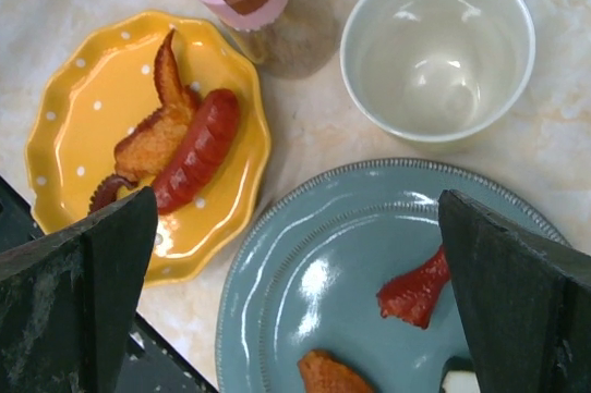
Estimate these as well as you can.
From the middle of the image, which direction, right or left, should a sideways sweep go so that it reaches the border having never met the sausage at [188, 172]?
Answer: right
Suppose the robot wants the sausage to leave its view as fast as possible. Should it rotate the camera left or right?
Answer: right
